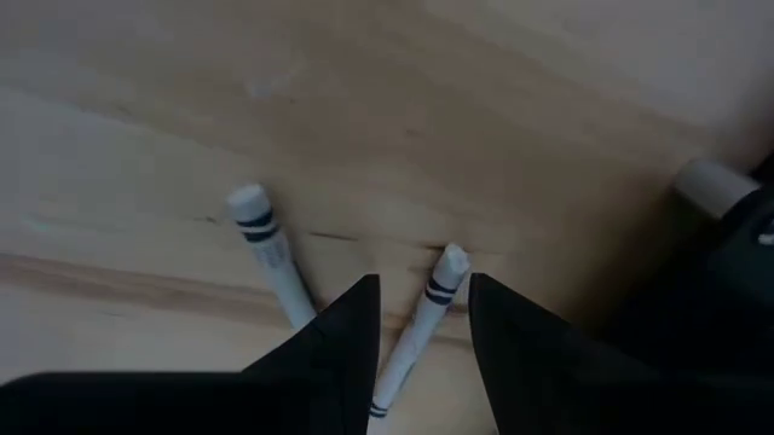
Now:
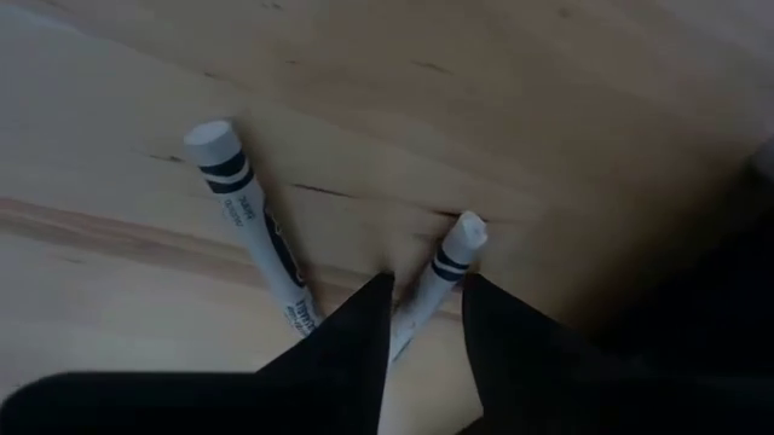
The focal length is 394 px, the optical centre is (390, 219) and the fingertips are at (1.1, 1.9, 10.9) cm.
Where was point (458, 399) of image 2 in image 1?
[468, 421]
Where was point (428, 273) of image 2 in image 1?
[423, 300]
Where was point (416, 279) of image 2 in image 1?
[413, 308]
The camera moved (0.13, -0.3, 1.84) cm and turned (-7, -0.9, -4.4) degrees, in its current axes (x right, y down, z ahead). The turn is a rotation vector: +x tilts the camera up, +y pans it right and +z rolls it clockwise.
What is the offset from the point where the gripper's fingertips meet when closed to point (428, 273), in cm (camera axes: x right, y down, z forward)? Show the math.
Same point in image 1: (423, 300)
Lens distortion: small
With the camera's turn undone = (423, 300) rotated by (7, 0.9, 4.4) degrees = (424, 253)
Shift in y = 253 - 273 = -20 px
Pixels from centre = 253 - 219 = 34 px
Depth = (focal length * move down - pixels from centre * move ahead) / shift = (394 * (-0.3) - 34 * 1.84) / (-20) = (-118.2 - 62.56) / (-20) = -180.76 / (-20) = 9.0 cm
Right of the camera = (x - centre x) * depth / focal length = (428 - 390) * 9.0 / 394 = 0.9 cm
Down from the camera = (y - centre y) * depth / focal length = (273 - 219) * 9.0 / 394 = 1.2 cm
Offset = (right, down, depth) - fingertips = (0.9, 1.2, 9.0) - (1.1, 1.9, 10.9) = (-0.2, -0.7, -1.9) cm
Between the fingers? maybe
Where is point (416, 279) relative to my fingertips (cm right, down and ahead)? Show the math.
Same point in image 1: (413, 308)
Lens distortion: small
With the camera's turn undone = (413, 308) rotated by (7, 0.9, 4.4) degrees = (414, 260)
Shift in y = 260 - 279 = -19 px
Pixels from centre = 260 - 219 = 41 px
Depth = (focal length * move down - pixels from centre * move ahead) / shift = (394 * (-0.3) - 41 * 1.84) / (-19) = (-118.2 - 75.44) / (-19) = -193.64 / (-19) = 10.2 cm
Right of the camera = (x - centre x) * depth / focal length = (416 - 390) * 10.2 / 394 = 0.7 cm
Down from the camera = (y - centre y) * depth / focal length = (279 - 219) * 10.2 / 394 = 1.6 cm
Offset = (right, down, depth) - fingertips = (0.7, 1.6, 10.2) - (1.1, 1.9, 10.9) = (-0.4, -0.3, -0.7) cm
Between the fingers? yes
